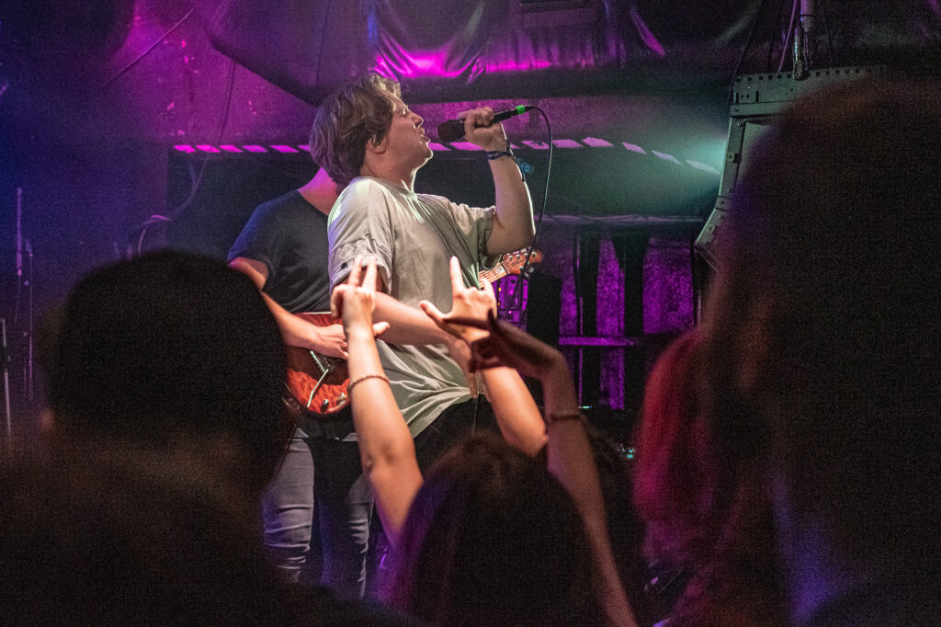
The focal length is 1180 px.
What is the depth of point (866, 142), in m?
1.468
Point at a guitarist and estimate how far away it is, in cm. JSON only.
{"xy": [315, 441], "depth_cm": 304.6}
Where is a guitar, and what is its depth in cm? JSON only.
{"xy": [334, 373], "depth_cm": 314.1}
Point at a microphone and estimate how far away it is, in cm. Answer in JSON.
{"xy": [459, 124], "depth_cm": 310.9}
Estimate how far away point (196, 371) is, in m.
1.612
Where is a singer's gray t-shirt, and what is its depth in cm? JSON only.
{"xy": [413, 277], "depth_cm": 283.6}
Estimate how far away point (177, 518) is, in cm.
152.2
